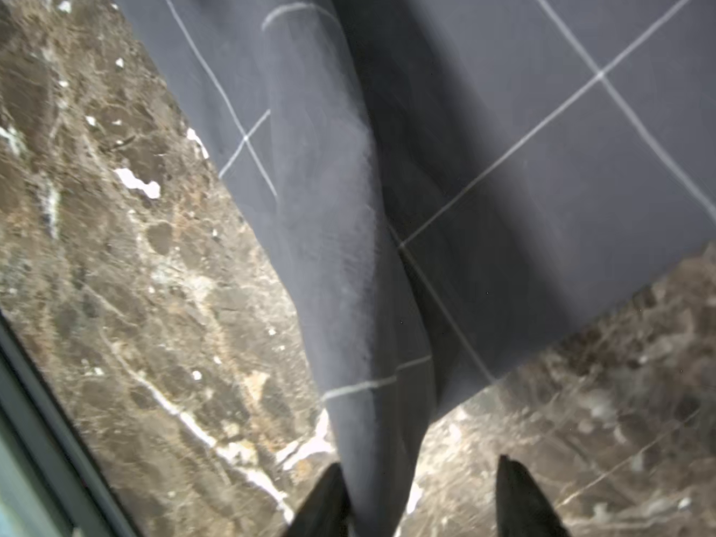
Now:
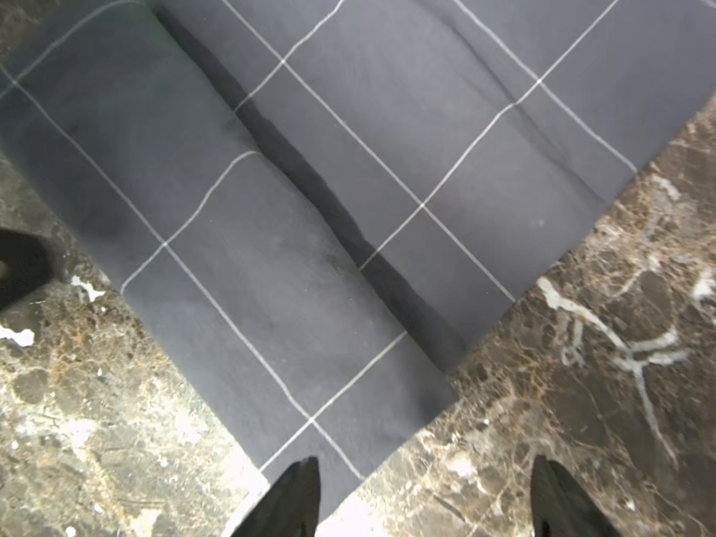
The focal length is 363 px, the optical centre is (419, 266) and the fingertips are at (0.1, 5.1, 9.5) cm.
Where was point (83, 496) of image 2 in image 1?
[205, 347]
